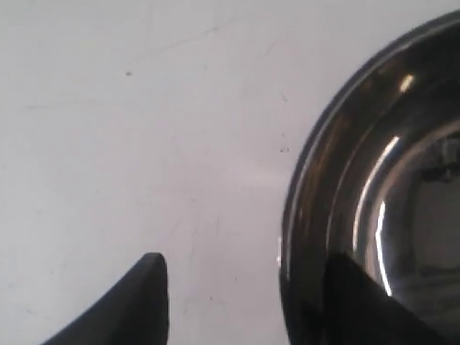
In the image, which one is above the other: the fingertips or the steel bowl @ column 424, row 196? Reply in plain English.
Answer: The steel bowl @ column 424, row 196 appears above the fingertips in the image.
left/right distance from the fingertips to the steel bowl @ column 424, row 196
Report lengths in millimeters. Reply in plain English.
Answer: For the fingers to line up with the steel bowl @ column 424, row 196, the hand should shift 55 millimeters right.
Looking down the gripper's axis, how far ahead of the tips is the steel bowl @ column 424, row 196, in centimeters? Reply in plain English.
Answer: Along the tool axis, the steel bowl @ column 424, row 196 sits beyond the tool tip by 2.5 centimeters.
